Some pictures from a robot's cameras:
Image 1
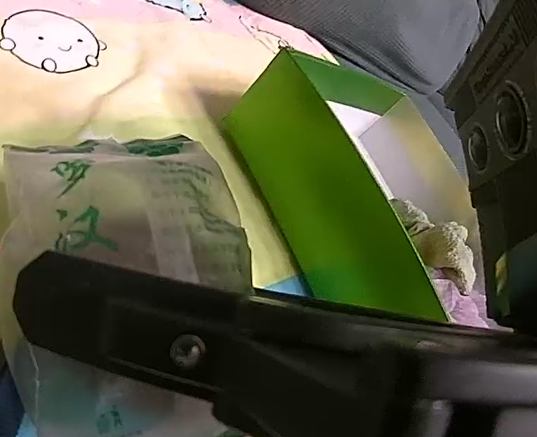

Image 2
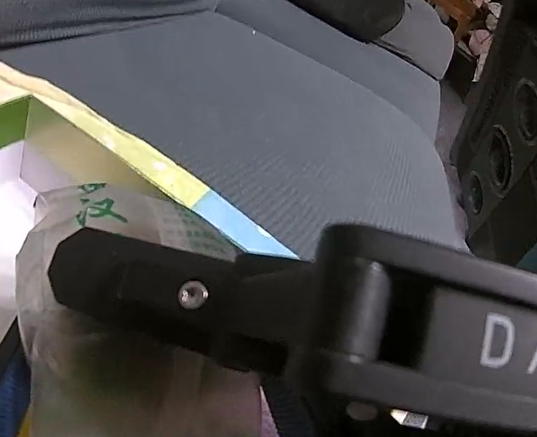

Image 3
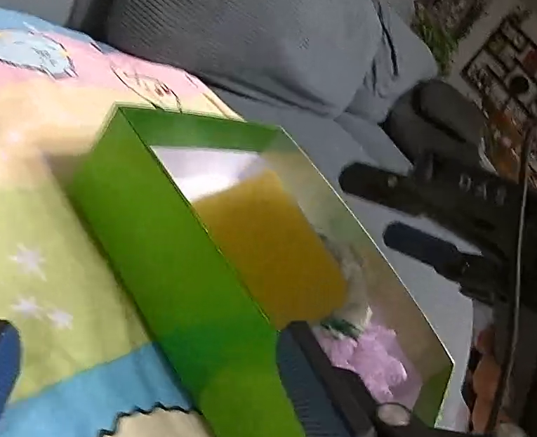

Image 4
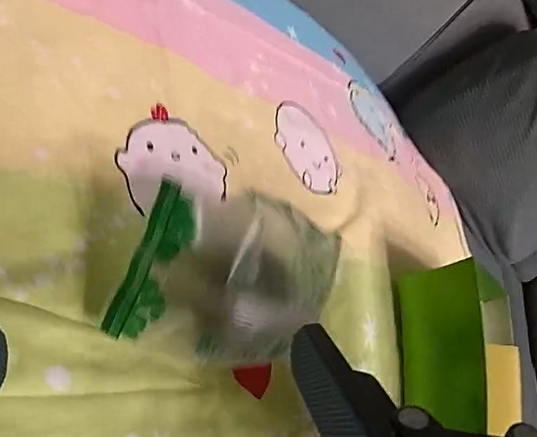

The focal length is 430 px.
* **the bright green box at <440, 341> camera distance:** 12.7 in
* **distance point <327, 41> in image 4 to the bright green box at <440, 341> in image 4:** 14.6 in
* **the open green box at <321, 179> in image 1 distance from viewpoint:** 9.8 in
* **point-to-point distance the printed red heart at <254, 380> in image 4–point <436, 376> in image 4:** 7.2 in
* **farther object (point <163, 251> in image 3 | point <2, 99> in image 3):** Point <2, 99> in image 3
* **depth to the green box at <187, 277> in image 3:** 8.6 in
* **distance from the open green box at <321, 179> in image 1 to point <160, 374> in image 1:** 7.9 in
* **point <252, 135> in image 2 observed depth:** 18.5 in
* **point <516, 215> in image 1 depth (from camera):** 4.5 in
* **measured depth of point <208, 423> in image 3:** 8.9 in
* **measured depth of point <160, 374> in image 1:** 2.4 in
